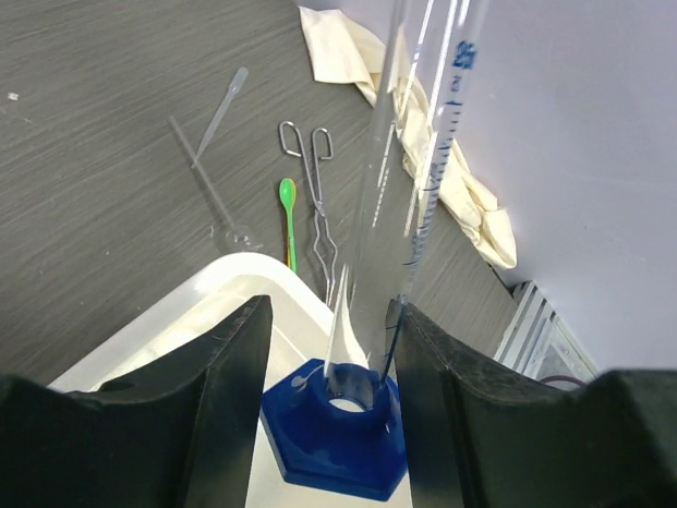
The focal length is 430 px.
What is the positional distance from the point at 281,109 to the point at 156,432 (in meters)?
0.533

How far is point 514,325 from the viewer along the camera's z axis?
68.6 centimetres

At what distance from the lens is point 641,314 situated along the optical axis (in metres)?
0.667

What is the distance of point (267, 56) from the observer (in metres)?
0.555

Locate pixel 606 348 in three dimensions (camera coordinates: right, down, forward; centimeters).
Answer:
(47.1, 16.6, 74.4)

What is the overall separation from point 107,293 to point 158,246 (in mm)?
64

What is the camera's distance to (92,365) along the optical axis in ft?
0.680

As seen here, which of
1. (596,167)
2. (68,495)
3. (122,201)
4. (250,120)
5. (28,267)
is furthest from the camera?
(596,167)

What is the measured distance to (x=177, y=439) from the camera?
6.1cm

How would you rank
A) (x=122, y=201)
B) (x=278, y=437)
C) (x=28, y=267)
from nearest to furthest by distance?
1. (x=278, y=437)
2. (x=28, y=267)
3. (x=122, y=201)

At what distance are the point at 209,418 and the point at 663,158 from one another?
2.080 feet

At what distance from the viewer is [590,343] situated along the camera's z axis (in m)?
0.757

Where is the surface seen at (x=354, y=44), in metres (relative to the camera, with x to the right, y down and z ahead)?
(0.024, -0.308, 0.626)

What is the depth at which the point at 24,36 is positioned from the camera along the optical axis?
15.71 inches

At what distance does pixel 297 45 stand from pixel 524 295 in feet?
1.762

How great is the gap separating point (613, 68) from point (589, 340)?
0.469m

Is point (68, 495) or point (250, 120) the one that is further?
point (250, 120)

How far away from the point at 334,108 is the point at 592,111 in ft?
1.092

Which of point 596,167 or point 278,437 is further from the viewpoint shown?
point 596,167

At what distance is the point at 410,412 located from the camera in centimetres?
11.1

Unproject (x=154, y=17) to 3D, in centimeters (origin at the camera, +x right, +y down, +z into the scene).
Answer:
(-20.9, -26.8, 48.0)

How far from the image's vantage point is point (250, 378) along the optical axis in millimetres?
112

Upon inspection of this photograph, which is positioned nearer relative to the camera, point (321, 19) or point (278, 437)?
point (278, 437)
